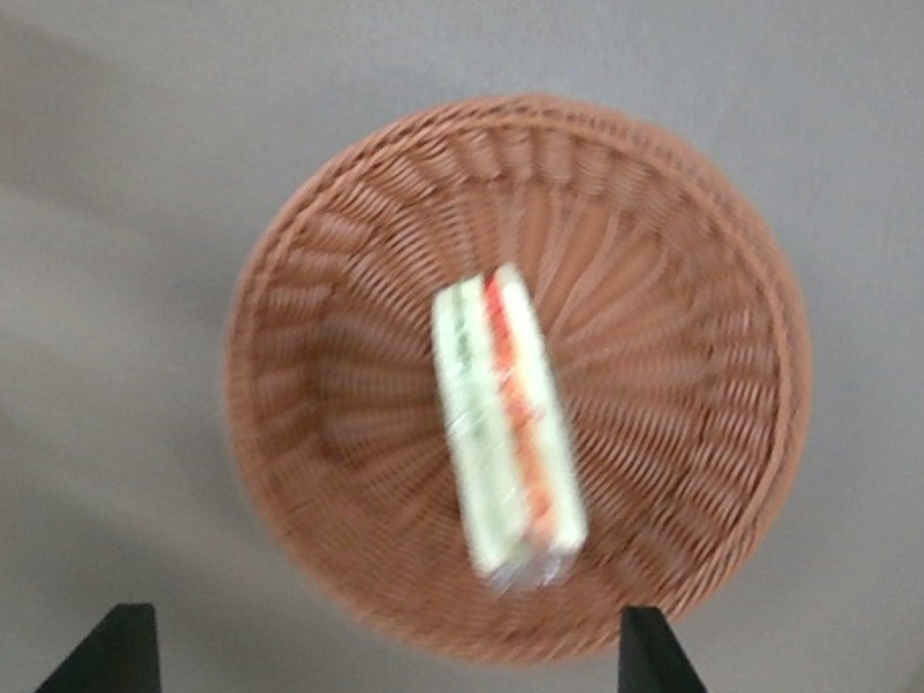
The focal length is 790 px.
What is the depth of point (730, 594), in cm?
46.8
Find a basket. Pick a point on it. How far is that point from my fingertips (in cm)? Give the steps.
Where the fingertips would meet: pixel (395, 617), depth ≈ 16.3 cm
Basket: pixel (665, 294), depth ≈ 42.0 cm
Forward = object depth − fingertip depth = 42.0 − 16.3 = 25.7 cm
Right of the fingertips ≈ 12.5 cm
Down from the fingertips ≈ -9.0 cm
Total distance = √(forward² + right² + down²) = √(25.7² + 12.5² + (-9.0)²) = 30.0 cm
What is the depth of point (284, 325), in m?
0.414
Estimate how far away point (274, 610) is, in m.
0.487
